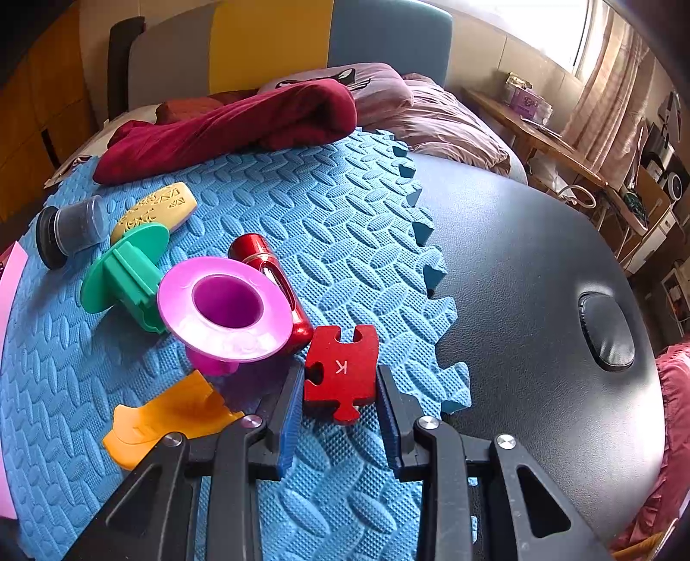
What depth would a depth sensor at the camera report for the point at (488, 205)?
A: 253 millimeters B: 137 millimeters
A
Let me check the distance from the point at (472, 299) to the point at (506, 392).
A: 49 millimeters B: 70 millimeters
B
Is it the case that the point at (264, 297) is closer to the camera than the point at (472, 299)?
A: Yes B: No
A
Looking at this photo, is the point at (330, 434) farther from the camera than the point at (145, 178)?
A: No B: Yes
A
